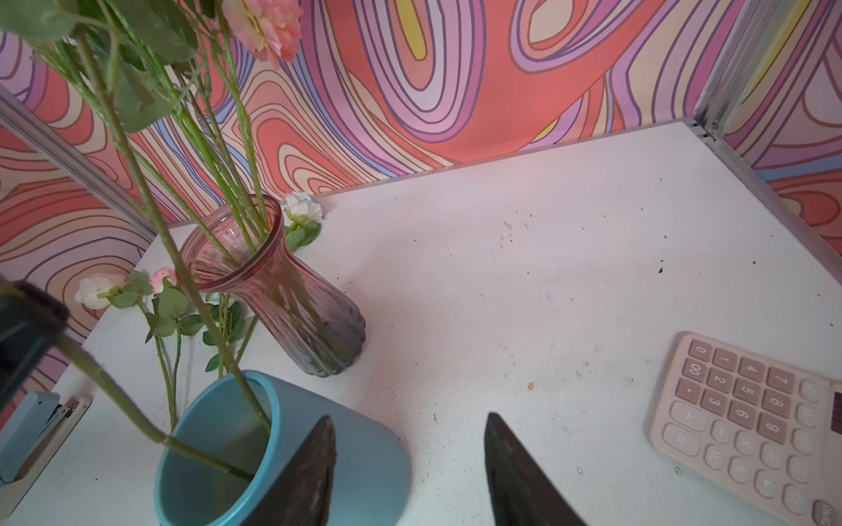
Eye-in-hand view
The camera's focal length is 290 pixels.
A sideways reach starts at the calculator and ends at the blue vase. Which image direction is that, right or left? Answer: left
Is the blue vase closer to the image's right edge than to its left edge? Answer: no
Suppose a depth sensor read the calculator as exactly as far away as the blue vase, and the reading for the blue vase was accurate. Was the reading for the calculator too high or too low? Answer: too low
